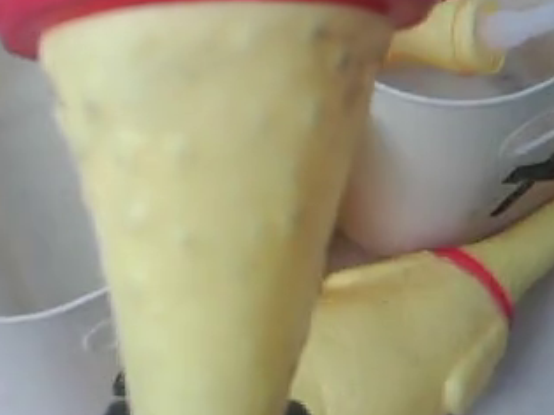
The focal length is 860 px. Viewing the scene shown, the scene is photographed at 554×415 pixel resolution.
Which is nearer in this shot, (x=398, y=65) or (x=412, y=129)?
(x=412, y=129)

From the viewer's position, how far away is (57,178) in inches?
18.55

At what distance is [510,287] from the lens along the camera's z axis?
0.397 metres

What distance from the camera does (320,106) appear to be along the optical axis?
0.297 ft

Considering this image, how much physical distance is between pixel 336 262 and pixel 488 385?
9.2 centimetres

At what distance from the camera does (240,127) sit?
87 mm

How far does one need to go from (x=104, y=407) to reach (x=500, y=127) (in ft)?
0.664

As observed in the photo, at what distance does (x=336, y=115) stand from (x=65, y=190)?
0.394 metres

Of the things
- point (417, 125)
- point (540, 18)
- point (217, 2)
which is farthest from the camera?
point (540, 18)

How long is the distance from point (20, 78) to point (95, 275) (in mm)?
137

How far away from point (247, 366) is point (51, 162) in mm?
404

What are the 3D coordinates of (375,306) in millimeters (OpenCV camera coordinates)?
(41, 41, 364)

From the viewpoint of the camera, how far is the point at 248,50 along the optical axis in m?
0.084

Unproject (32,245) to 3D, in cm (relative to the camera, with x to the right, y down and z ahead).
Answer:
(-12.9, 2.0, 44.8)

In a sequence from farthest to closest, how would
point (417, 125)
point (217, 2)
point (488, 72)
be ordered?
point (488, 72) > point (417, 125) > point (217, 2)

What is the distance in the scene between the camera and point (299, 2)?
3.31 inches

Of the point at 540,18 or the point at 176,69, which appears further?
the point at 540,18

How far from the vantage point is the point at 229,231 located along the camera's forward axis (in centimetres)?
9.0

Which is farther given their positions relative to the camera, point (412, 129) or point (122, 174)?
point (412, 129)

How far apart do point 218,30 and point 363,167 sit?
0.993 feet

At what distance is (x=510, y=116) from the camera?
0.338 metres

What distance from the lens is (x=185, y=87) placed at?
85 mm

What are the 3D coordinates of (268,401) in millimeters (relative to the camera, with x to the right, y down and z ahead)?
(-1, 22, 99)
